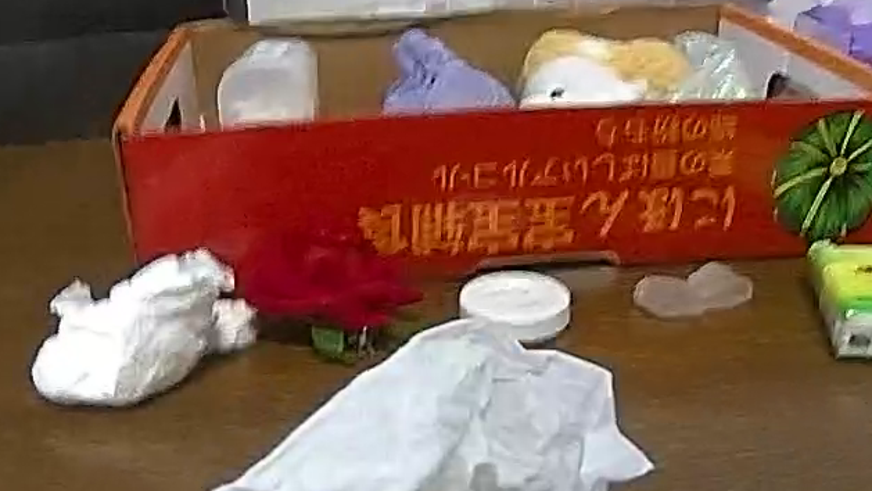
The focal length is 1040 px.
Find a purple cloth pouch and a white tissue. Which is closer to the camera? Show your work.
Purple cloth pouch: pixel (434, 81), depth ≈ 51.4 cm
White tissue: pixel (126, 344), depth ≈ 31.7 cm
Comparison: 31.7 < 51.4
Closer: white tissue
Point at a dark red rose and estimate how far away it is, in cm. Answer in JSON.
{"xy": [334, 282], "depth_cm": 35.5}
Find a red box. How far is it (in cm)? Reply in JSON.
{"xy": [634, 182], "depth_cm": 39.8}
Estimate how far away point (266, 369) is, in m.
0.353
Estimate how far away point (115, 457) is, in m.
0.306
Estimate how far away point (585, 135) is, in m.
0.387
